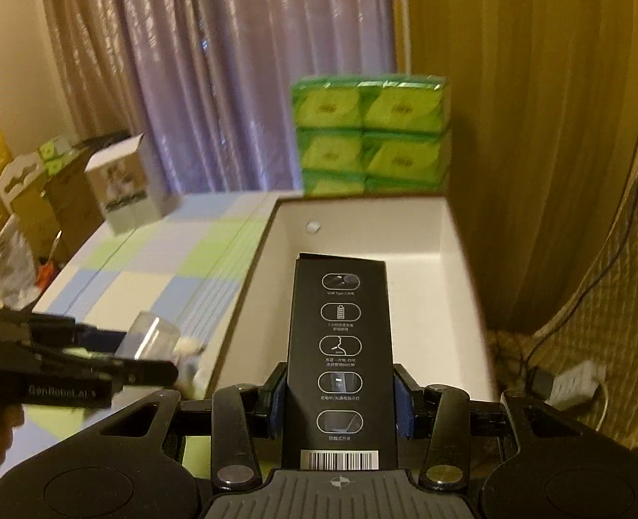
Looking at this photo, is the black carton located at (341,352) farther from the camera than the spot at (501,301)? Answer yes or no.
No

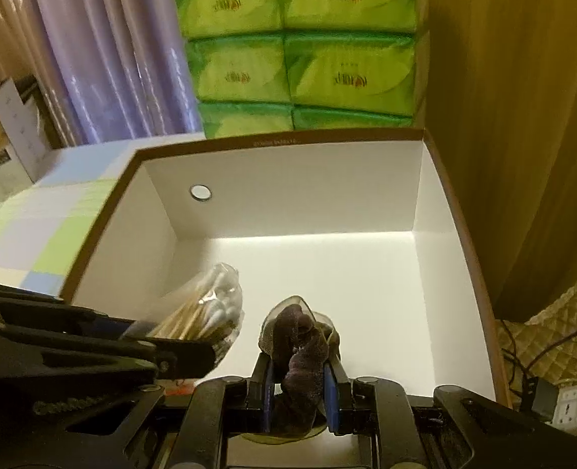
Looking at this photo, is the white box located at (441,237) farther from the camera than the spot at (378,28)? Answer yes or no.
No

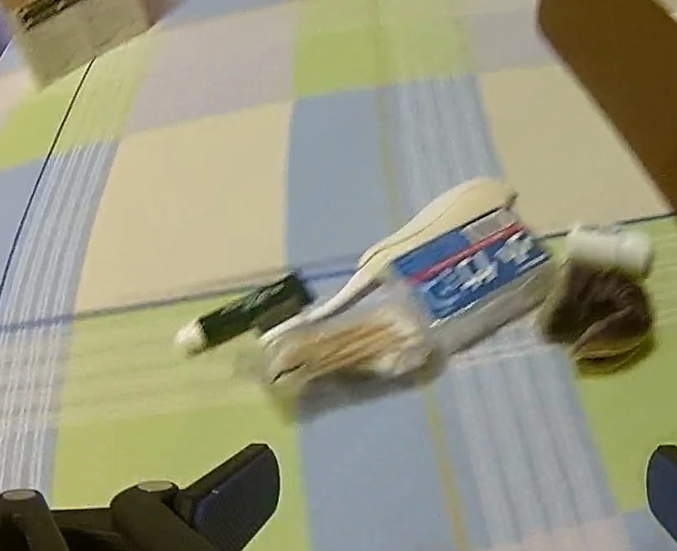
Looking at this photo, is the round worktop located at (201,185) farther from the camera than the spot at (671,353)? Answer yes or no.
Yes

